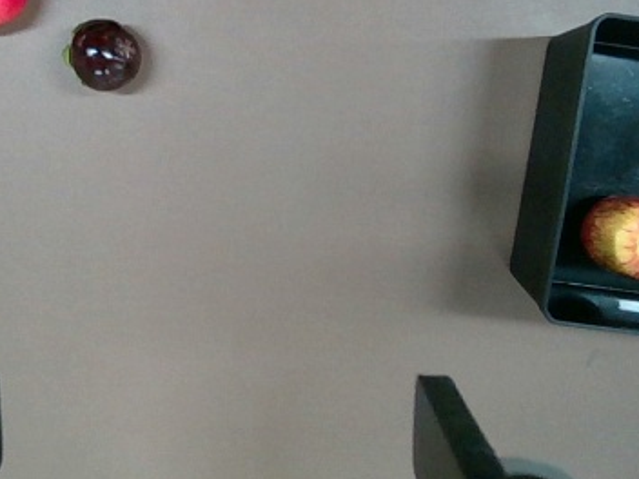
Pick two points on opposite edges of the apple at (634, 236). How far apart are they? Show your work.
True size ≈ 6.6 cm
Edges: (630, 277), (638, 198)
Size in pixels = √((638 − 630)² + (277 − 198)²) = 79 px
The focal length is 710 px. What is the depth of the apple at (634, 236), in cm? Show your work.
Distance = focal length × true size / size in pixels = 710 × 6.6 / 79 = 59.3 cm
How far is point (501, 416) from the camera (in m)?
0.656
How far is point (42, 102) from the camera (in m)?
0.635
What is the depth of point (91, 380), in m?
0.659
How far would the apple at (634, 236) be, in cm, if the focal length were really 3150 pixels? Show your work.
Distance = focal length × true size / size in pixels = 3150 × 6.6 / 79 = 263.2 cm
